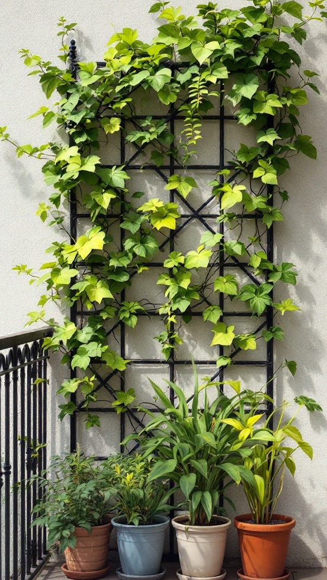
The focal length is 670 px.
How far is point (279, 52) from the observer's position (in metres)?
3.27

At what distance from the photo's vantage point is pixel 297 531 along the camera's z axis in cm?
337

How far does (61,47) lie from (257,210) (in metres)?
1.31

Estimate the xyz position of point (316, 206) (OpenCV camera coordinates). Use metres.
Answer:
(0.78, -0.43, 3.41)

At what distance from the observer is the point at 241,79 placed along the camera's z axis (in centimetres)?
330

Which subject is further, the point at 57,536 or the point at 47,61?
the point at 47,61

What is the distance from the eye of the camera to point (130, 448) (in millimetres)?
3423

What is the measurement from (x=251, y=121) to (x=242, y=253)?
666 mm

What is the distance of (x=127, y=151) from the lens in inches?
135

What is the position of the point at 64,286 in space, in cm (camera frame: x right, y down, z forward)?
(-51, -2, 342)

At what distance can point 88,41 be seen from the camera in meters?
3.42

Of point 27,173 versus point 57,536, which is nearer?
point 57,536

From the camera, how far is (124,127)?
3414mm

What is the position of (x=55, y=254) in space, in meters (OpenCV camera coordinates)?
(-0.54, -0.18, 3.36)

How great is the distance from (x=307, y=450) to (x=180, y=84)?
188cm

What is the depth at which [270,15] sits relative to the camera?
3345 mm

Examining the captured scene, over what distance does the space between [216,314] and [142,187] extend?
2.49 ft

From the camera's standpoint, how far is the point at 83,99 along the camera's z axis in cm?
331

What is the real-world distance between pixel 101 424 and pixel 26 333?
75 centimetres

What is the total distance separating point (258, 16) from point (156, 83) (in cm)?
59
